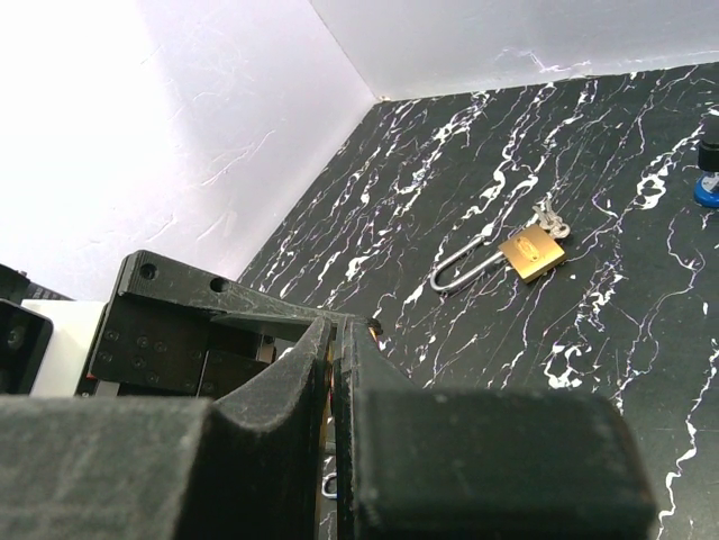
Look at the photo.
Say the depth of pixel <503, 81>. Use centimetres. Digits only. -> 65.6
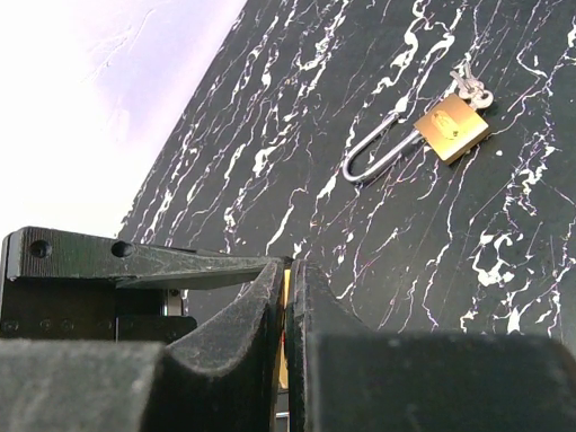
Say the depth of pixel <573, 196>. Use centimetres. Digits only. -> 29.5
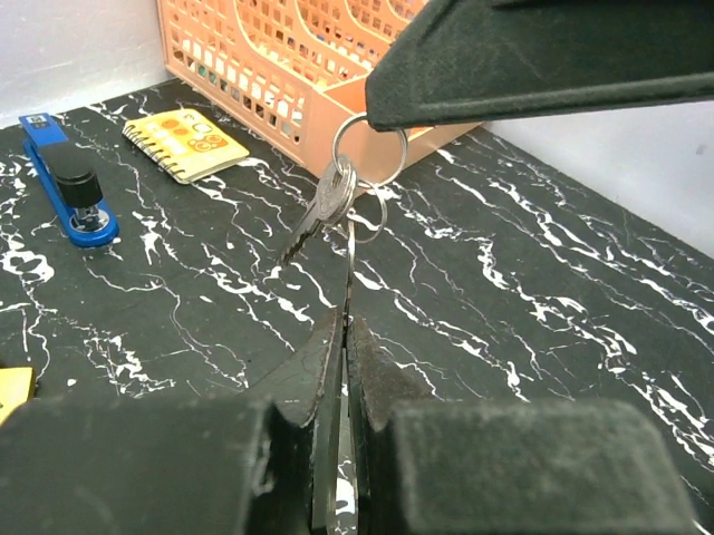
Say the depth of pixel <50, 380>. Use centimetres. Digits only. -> 27.3
